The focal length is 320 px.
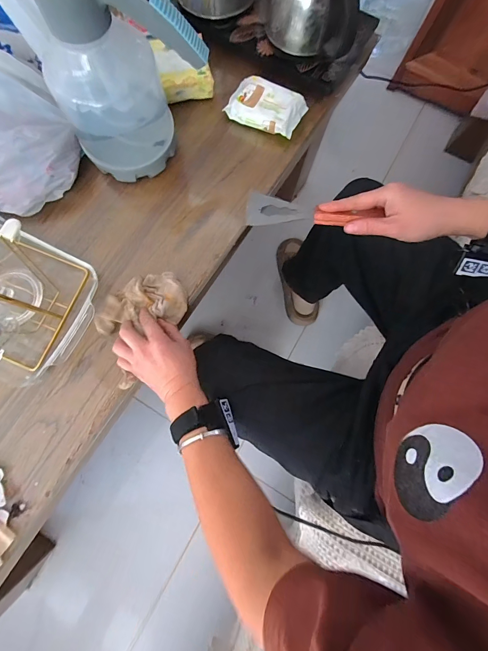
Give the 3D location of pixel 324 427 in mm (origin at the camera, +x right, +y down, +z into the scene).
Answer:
(115, 142, 486)

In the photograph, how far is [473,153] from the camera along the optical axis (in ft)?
3.538

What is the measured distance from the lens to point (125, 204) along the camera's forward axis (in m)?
0.521

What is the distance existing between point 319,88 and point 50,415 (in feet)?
2.336

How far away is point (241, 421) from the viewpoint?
1.629 feet

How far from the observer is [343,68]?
21.09 inches

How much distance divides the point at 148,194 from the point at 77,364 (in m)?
0.307

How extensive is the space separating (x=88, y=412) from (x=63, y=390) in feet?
0.166

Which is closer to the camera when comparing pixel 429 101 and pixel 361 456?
pixel 361 456

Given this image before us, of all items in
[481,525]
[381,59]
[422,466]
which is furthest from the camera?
[381,59]

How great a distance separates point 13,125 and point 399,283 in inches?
25.11

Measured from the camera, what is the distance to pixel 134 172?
1.577 ft

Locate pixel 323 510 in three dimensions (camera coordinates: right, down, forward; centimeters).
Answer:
(13.2, 30.6, 58.9)

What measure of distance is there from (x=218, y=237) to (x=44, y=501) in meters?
0.454

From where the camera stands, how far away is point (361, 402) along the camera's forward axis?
1.615ft

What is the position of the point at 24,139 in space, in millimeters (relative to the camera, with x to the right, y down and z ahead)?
(-328, -278, 425)

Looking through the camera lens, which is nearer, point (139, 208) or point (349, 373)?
point (139, 208)

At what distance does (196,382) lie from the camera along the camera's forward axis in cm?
44.2

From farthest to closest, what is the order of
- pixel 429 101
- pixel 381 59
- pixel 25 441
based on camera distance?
1. pixel 381 59
2. pixel 429 101
3. pixel 25 441

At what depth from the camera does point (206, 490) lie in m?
0.357

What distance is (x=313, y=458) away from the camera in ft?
1.575

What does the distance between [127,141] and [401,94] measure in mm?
1267

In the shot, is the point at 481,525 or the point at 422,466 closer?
the point at 481,525
